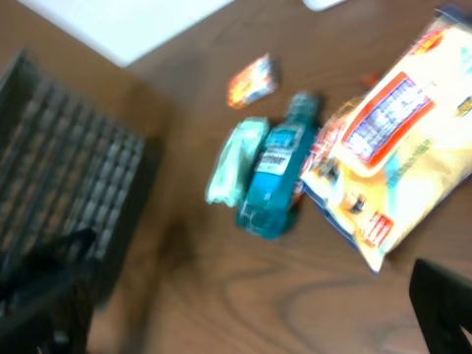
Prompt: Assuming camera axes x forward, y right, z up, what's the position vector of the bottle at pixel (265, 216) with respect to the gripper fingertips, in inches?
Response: [9.8, 1.0, -0.4]

